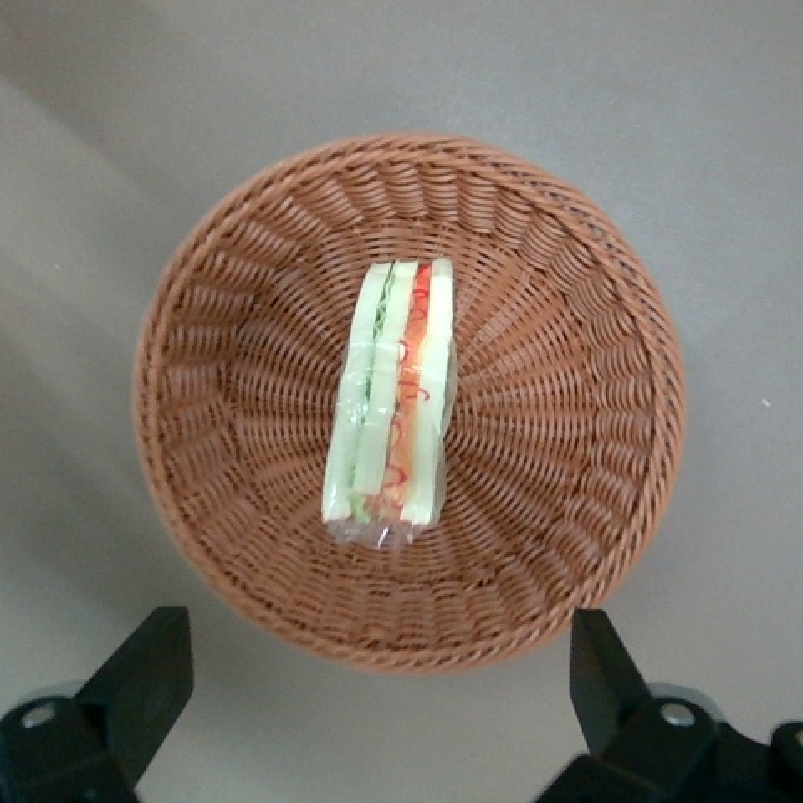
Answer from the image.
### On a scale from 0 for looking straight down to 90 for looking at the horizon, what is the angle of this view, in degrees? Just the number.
13

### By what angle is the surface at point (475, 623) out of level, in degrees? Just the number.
57

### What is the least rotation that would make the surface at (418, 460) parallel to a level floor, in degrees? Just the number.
41

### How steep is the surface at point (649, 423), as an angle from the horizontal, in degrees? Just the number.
69

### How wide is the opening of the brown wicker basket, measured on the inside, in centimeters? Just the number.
27

